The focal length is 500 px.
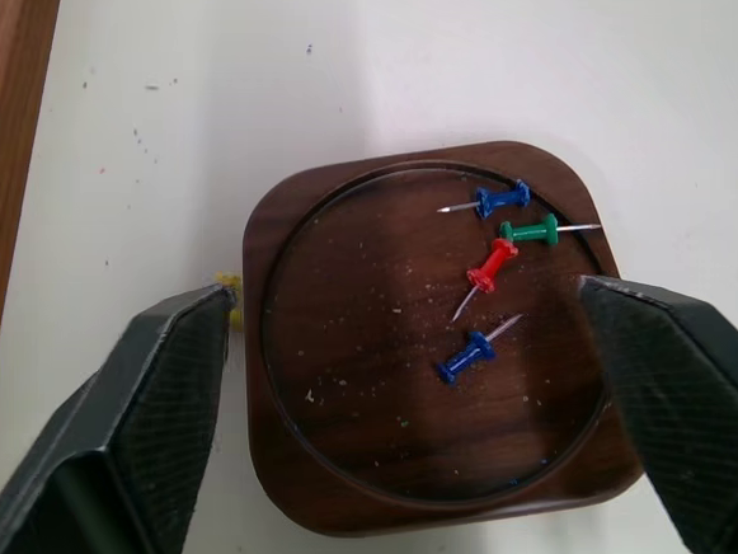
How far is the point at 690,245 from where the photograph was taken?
0.468 ft

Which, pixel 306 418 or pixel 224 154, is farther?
pixel 224 154

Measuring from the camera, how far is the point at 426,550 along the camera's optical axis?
0.12 metres

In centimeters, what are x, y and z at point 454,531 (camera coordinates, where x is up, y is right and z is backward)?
(-6.2, 2.1, -12.2)

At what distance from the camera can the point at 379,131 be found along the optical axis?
16.4cm

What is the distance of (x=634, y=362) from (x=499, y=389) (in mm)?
44

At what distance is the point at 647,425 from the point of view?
0.08 metres

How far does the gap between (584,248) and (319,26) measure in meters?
0.12

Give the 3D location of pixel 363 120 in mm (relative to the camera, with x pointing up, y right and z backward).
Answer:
(52, -2, -166)

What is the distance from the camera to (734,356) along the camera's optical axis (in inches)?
2.61

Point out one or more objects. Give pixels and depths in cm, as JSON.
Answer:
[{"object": "tray", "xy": [341, 475], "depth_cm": 11.6}]

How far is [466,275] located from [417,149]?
0.05 meters

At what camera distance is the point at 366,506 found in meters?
0.11

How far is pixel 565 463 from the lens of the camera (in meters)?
0.12

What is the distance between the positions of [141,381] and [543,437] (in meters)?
0.09

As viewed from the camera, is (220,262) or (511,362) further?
(220,262)

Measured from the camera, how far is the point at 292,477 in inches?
4.57

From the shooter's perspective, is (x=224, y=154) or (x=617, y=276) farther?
(x=224, y=154)
